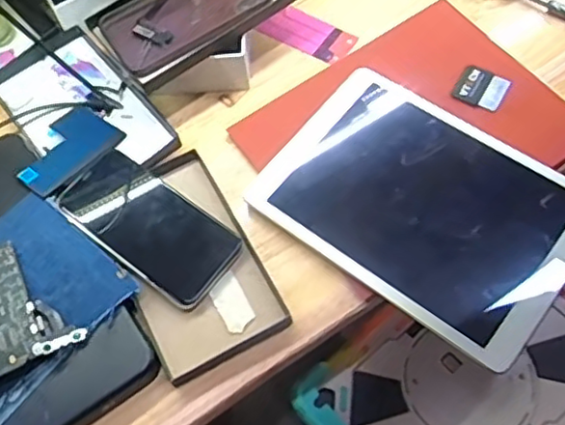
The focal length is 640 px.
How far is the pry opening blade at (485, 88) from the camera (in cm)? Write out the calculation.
Endpoints: (458, 79), (503, 98)
True span ≈ 4.3 cm
Span in pixels = √((503 - 458)² + (98 - 79)²) = 49 px
Distance = focal length · true span / span in pixels = 640 · 4.3 / 49 = 56.2 cm
